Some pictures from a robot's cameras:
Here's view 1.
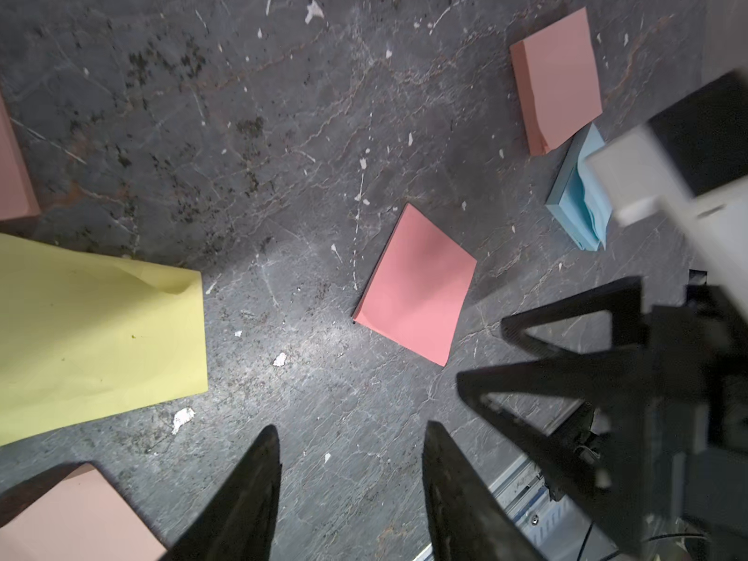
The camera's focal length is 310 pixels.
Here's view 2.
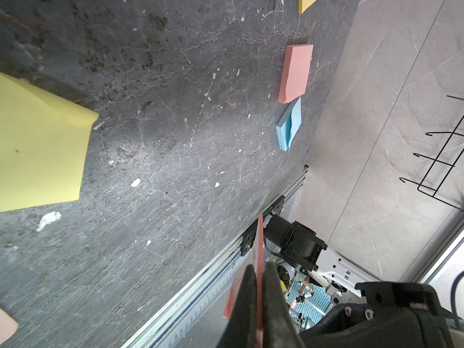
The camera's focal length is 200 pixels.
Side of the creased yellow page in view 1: left.
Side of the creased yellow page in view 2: left.
